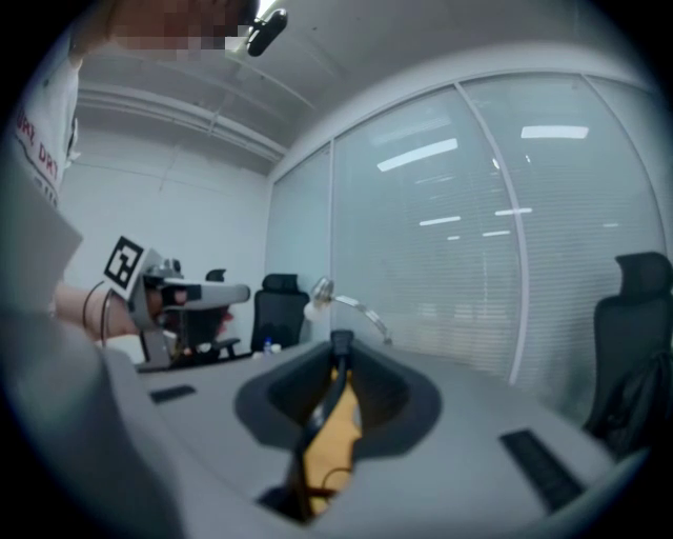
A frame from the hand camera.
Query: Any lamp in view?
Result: yes
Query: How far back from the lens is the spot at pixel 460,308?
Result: roughly 61cm
